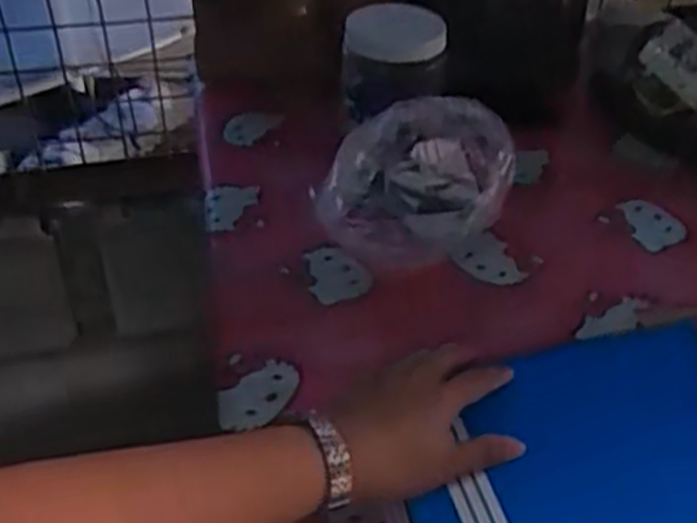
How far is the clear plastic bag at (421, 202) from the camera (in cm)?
81.0
